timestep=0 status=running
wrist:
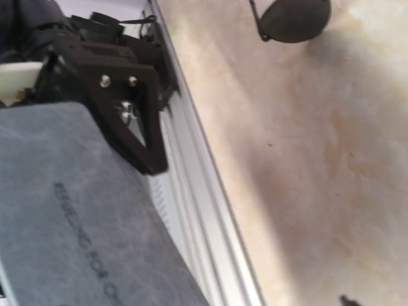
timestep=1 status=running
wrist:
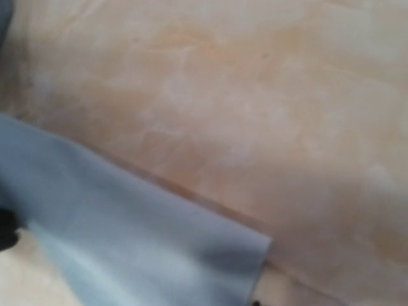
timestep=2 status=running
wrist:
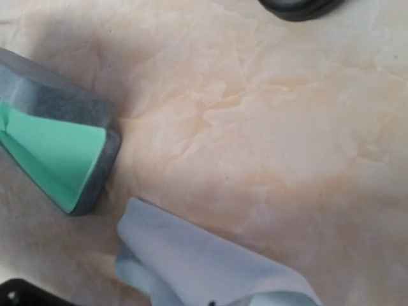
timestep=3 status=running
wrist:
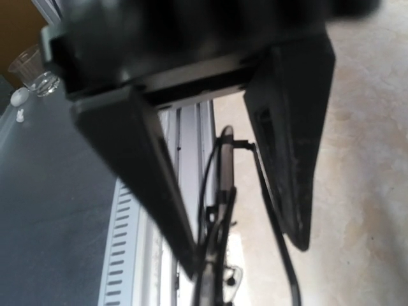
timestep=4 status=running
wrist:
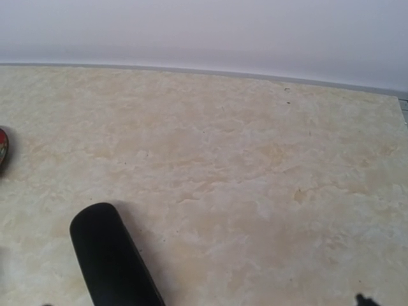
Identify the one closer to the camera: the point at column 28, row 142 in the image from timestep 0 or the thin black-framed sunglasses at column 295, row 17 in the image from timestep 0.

point at column 28, row 142 in the image from timestep 0

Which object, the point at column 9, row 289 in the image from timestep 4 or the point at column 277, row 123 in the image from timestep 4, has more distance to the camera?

point at column 277, row 123 in the image from timestep 4

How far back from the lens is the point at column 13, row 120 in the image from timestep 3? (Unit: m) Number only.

0.676

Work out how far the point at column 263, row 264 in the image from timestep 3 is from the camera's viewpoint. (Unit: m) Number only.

0.261

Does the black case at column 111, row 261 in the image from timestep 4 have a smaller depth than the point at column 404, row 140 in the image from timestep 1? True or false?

false

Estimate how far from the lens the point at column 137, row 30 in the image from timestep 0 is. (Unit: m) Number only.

0.624

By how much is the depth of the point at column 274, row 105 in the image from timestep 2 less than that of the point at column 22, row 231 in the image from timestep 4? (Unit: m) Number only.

0.200

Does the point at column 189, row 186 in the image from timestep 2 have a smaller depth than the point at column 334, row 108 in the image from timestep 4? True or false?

true

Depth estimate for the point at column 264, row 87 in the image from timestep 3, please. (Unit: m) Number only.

0.119

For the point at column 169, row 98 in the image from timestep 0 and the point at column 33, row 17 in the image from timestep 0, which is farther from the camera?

point at column 169, row 98 in the image from timestep 0

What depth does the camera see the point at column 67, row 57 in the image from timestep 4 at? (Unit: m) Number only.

0.628

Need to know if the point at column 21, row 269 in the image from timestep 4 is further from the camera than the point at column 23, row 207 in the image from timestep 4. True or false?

false

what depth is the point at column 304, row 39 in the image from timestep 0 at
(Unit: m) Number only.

0.245

